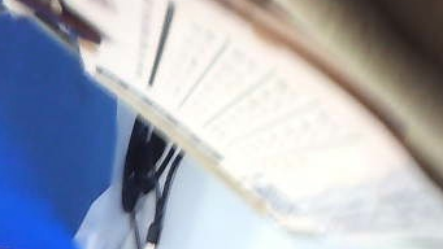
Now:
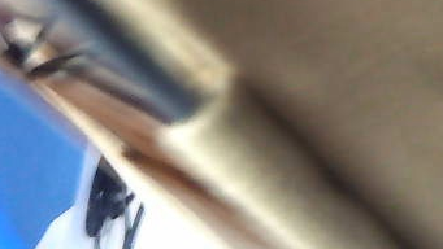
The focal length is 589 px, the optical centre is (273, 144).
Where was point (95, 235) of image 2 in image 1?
[131, 210]
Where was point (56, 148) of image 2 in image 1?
[89, 139]
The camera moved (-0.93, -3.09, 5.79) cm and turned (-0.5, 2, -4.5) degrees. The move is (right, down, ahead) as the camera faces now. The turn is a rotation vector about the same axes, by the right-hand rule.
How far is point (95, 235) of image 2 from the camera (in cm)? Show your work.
In image 1: (131, 210)
Lens distortion: small
Without the rotation = (131, 210) rotated by (0.5, -2, 4.5) degrees = (105, 193)
Parallax in y = 193 - 235 = -42 px
Pixels from centre = 193 - 144 = 49 px
Depth = (focal length * move down - pixels from centre * move ahead) / parallax = (589 * (-3.09) - 49 * 5.79) / (-42) = (-1820.01 - 283.71) / (-42) = -2103.72 / (-42) = 50.1 cm
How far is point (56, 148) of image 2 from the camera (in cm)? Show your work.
In image 1: (89, 139)
Lens distortion: small
Without the rotation = (89, 139) rotated by (0.5, -2, 4.5) degrees = (67, 118)
Parallax in y = 118 - 148 = -30 px
Pixels from centre = 118 - 144 = -26 px
Depth = (focal length * move down - pixels from centre * move ahead) / parallax = (589 * (-3.09) - (-26) * 5.79) / (-30) = (-1820.01 - (-150.54)) / (-30) = -1669.47 / (-30) = 55.6 cm
